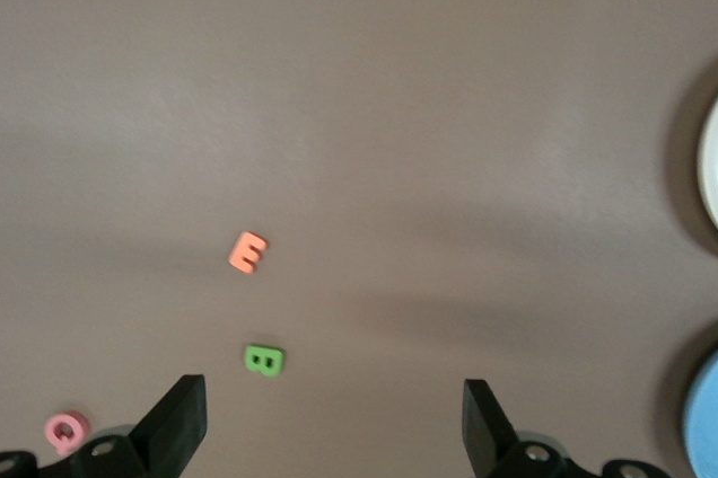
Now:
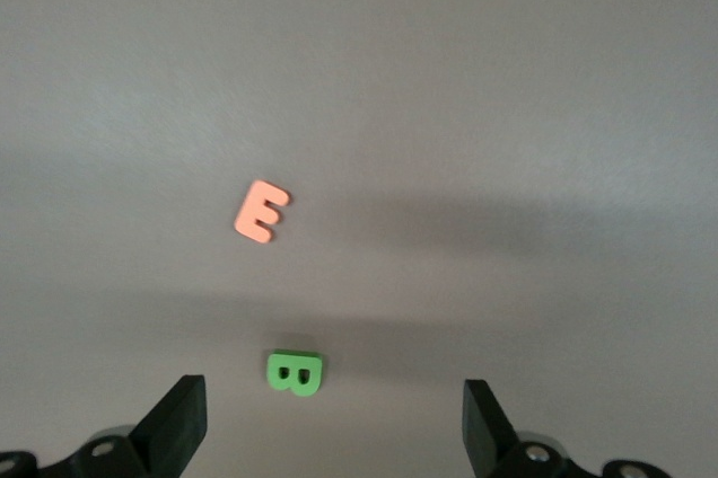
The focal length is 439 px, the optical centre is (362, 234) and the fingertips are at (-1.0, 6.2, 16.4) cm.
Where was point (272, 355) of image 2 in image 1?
[248, 346]
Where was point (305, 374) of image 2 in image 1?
[271, 361]
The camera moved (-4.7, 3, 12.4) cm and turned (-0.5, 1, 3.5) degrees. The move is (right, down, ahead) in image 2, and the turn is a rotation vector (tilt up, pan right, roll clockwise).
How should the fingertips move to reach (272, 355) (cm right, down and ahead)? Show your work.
Same point in image 1: (248, 346)
Lens distortion: small
Without the rotation = (248, 346) rotated by (0.5, -1, -3.5) degrees = (247, 349)
Shift in x = 247 − 272 = -25 px
Pixels from centre = 247 − 362 = -115 px
Depth = (focal length × move right − pixels from centre × move ahead) ÷ shift = (439 × (-4.7) − (-115) × 12.4) ÷ (-25) = (-2063.3 − (-1426)) ÷ (-25) = -637.3 ÷ (-25) = 25.5 cm
Right of the camera = (x − centre x) × depth ÷ focal length = (272 − 362) × 25.5 ÷ 439 = -5.2 cm
Down from the camera = (y − centre y) × depth ÷ focal length = (355 − 234) × 25.5 ÷ 439 = 7.0 cm
From the fingertips = (right, down, depth) − fingertips = (-5.2, 7.0, 25.5) − (-1.0, 6.2, 16.4) = (-4.2, 0.8, 9.1) cm
Between the fingers? no
